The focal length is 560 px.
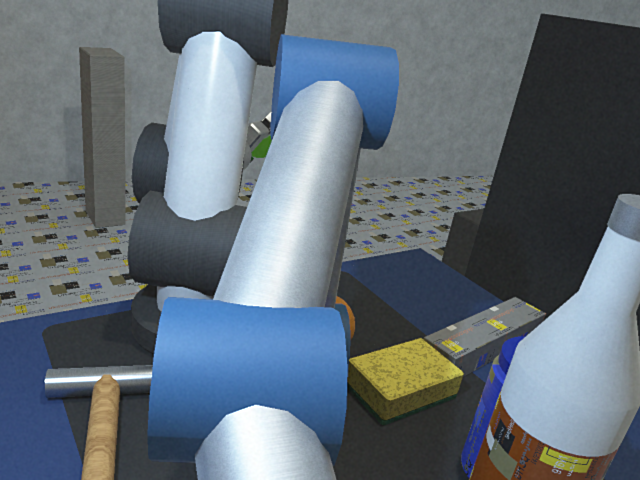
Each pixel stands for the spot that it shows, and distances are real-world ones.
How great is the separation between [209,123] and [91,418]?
0.978 ft

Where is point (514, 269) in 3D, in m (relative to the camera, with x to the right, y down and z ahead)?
(0.334, 0.051, 0.994)

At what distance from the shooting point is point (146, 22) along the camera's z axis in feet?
8.06

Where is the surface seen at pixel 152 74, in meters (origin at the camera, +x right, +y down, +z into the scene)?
(-0.777, -0.767, 2.565)

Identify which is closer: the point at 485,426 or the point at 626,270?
the point at 626,270

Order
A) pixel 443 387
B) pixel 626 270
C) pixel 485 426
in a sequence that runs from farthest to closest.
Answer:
pixel 443 387 > pixel 485 426 > pixel 626 270

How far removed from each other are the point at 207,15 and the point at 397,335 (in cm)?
43.1

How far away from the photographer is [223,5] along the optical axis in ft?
1.75

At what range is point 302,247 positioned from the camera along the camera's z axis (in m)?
0.30

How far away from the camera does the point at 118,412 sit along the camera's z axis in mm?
505

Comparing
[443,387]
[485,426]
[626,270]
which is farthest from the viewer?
[443,387]

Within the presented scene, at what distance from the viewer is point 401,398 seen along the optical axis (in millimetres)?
558

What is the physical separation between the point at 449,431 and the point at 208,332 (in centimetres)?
40.2

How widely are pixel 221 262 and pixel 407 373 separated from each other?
223mm

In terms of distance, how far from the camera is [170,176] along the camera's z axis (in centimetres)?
58.0

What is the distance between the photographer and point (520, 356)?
372mm

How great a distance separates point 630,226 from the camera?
0.32m

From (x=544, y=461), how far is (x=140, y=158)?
0.51 metres

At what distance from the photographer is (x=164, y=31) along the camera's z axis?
55.5 cm

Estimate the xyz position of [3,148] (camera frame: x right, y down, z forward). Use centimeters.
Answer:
(-142.2, -41.1, 244.4)

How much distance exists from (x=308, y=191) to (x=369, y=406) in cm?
32.9
